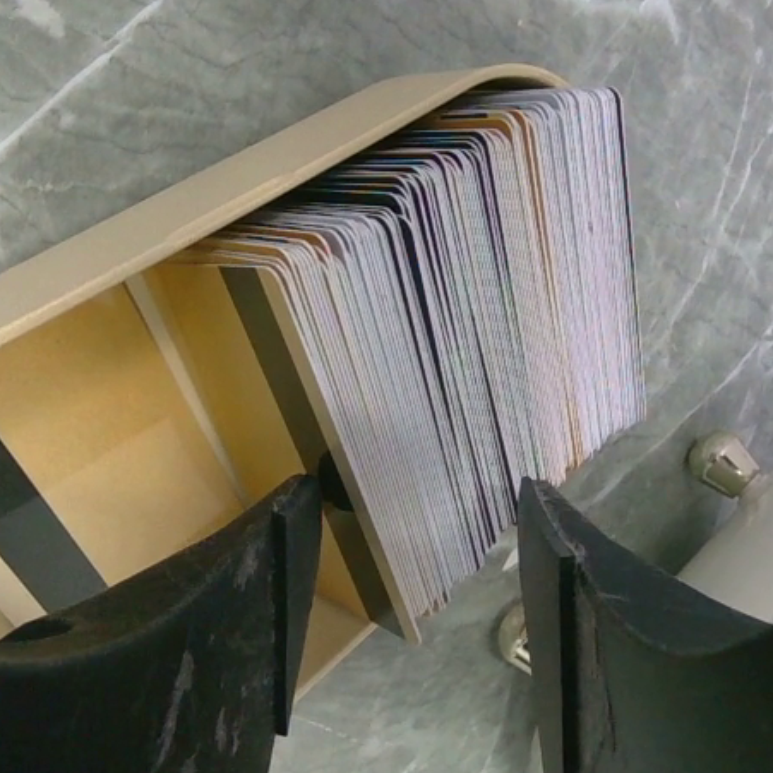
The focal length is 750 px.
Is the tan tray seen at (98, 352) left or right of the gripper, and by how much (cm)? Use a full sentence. The lateral shift required before the jaws line up with the tan tray seen at (98, 352) is 6.7 cm to the left.
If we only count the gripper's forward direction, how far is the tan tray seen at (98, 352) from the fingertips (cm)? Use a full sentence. The gripper's remaining advance to be level with the tan tray seen at (98, 352) is 2.5 cm.
